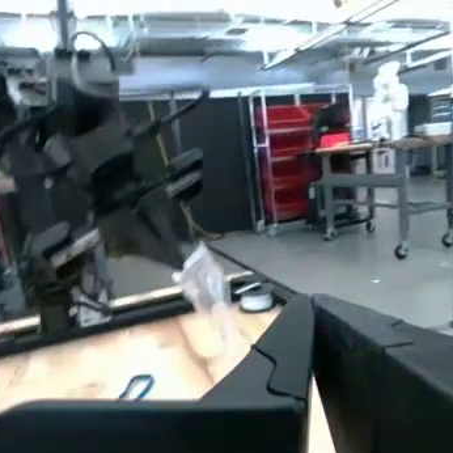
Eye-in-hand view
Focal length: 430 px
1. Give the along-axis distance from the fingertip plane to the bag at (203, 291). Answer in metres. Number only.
0.239
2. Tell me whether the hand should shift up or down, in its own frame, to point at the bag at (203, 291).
down
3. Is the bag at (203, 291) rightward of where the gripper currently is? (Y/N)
N
